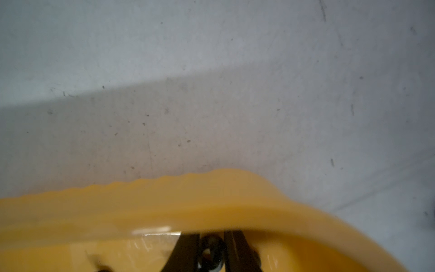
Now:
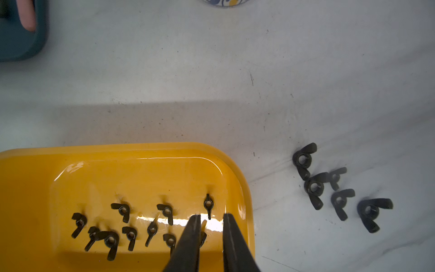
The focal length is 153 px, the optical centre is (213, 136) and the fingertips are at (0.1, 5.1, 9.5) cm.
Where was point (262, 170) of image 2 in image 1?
[348, 192]
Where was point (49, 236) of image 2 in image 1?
out of view
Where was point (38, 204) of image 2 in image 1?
out of view
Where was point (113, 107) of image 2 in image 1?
[55, 103]
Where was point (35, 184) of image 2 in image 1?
out of view
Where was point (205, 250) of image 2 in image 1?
out of view
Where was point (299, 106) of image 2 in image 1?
[427, 53]
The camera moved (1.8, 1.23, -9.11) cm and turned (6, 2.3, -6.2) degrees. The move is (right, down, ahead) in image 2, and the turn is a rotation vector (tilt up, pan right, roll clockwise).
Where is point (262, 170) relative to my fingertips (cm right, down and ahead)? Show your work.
Same point in image 1: (348, 192)
Lens distortion: small
Corrected for the turn = (348, 192) rotated by (-6, -2.3, 6.2) degrees = (336, 223)
Disparity in x = 336 − 262 = 74 px
Pixels from centre = 336 − 213 = 123 px
Depth = (focal length × move right − pixels from centre × move ahead) / disparity = (153 × 1.8 − 123 × (-9.11)) / 74 = (275.4 − (-1120.53)) / 74 = 1395.93 / 74 = 18.9 cm
Right of the camera ≈ 6.0 cm
Down from the camera ≈ 4.0 cm
From the fingertips = (right, down, depth) − fingertips = (6.0, 4.0, 18.9) − (0.1, 5.1, 9.5) = (5.9, -1.1, 9.4) cm
Between the fingers? no
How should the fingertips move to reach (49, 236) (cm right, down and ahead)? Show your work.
Same point in image 1: out of view, so can't triangulate
Estimated depth ≈ 18.5 cm
Right of the camera ≈ -20.0 cm
Down from the camera ≈ 11.4 cm
From the fingertips = (right, down, depth) − fingertips = (-20.0, 11.4, 18.5) − (0.1, 5.1, 9.5) = (-20.1, 6.3, 9.0) cm
Between the fingers? no
